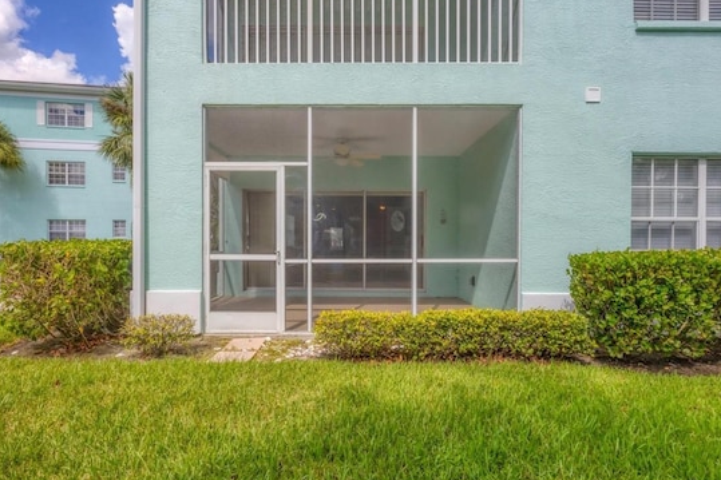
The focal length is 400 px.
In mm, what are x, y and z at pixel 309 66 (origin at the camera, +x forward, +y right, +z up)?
(5563, -715, 2451)

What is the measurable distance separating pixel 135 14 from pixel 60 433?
5160 millimetres

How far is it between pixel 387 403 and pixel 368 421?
0.35 metres

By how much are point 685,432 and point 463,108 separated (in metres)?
4.37

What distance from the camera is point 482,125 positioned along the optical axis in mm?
6474

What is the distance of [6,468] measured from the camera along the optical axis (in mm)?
2615

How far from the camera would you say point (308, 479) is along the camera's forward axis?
2.49 metres

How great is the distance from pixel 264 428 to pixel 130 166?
51.7 ft

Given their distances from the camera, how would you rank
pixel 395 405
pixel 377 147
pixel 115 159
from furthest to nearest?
pixel 115 159
pixel 377 147
pixel 395 405

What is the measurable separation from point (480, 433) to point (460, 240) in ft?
17.1

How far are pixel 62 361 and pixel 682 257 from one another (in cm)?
710

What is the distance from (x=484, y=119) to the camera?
20.5ft

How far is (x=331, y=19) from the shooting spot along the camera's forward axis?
18.8 ft

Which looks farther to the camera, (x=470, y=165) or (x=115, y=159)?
(x=115, y=159)

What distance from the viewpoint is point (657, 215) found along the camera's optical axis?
226 inches

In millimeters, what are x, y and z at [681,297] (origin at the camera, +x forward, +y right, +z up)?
(4442, 3510, -621)

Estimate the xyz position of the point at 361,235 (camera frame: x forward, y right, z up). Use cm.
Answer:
(798, 2, 9)

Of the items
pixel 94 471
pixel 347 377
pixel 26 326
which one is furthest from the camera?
pixel 26 326

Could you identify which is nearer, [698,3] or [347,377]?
[347,377]

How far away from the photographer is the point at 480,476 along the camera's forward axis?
252 centimetres

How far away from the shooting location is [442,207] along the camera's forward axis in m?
8.22

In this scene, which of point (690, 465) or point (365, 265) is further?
point (365, 265)

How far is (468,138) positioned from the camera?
7.14 m
